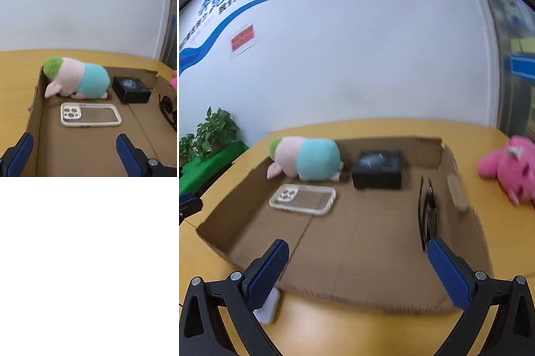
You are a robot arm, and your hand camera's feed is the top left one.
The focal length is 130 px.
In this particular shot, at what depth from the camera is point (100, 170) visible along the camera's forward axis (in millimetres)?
215

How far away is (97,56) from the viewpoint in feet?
2.556

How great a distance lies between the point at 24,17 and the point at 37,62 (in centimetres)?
34.9

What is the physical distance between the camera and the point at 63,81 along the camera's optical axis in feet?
1.077

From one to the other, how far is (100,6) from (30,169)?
34.52 inches

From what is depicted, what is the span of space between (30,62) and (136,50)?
77.1cm

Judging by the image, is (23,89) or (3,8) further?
(3,8)

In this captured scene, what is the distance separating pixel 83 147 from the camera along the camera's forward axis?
254mm

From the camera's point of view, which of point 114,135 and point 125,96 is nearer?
point 114,135

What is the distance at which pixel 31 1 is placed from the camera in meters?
0.614

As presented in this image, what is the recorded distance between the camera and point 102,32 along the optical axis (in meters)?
0.830

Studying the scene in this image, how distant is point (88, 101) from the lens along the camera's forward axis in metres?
0.388

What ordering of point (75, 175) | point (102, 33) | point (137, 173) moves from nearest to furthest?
1. point (137, 173)
2. point (75, 175)
3. point (102, 33)

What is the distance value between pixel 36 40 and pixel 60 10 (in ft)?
0.793

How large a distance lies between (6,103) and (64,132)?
0.627 ft

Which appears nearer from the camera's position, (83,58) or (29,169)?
(29,169)

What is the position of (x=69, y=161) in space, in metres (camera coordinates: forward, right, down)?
(0.221, -0.033, 0.138)

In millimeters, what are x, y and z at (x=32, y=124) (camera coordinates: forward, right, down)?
(206, -95, 61)

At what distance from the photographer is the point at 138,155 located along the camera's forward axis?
80 millimetres

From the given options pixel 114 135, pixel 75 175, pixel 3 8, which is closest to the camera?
pixel 75 175

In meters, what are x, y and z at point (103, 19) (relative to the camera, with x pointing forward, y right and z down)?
(0.784, 0.104, -0.446)

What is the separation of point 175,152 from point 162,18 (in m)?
1.003

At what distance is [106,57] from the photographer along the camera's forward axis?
2.569 ft
